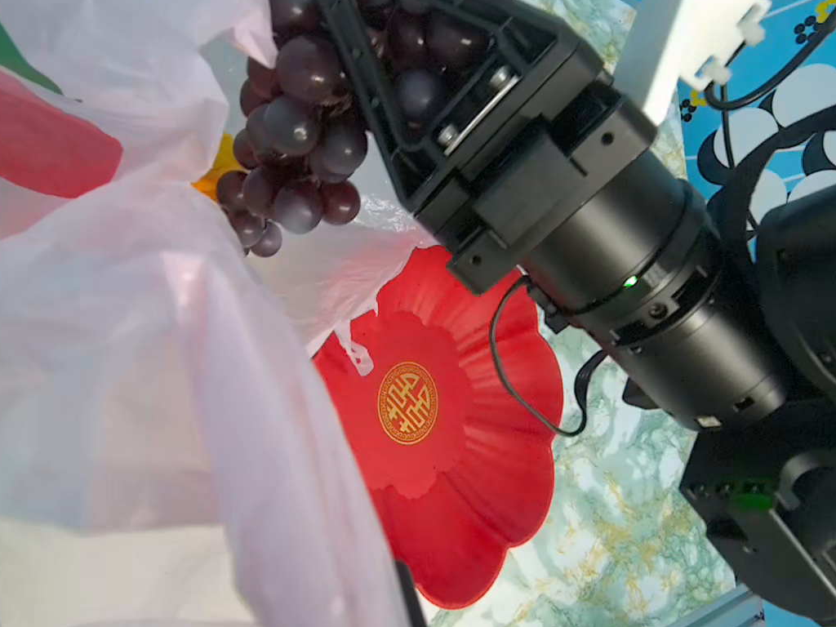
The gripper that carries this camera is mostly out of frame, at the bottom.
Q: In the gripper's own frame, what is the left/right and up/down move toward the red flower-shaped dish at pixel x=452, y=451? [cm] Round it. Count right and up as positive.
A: (7, -24)
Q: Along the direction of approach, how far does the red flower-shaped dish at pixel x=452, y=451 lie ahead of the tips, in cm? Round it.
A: 29
